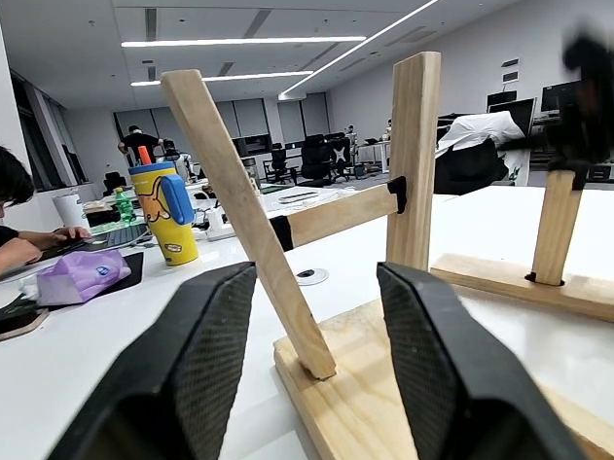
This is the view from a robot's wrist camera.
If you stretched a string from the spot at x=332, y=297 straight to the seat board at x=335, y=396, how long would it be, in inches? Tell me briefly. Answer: The distance of the spot at x=332, y=297 from the seat board at x=335, y=396 is about 7.3 inches.
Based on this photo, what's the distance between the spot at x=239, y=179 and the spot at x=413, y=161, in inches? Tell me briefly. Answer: The spot at x=239, y=179 and the spot at x=413, y=161 sit about 5.3 inches from each other.
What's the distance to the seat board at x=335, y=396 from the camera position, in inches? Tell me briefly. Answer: From the lens, the seat board at x=335, y=396 is about 7.5 inches away.
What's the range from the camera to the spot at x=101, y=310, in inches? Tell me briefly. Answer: The estimated depth of the spot at x=101, y=310 from the camera is 18.5 inches.
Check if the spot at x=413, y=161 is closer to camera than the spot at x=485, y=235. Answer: yes
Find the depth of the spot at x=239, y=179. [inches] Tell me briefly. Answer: The spot at x=239, y=179 has a depth from the camera of 6.9 inches.
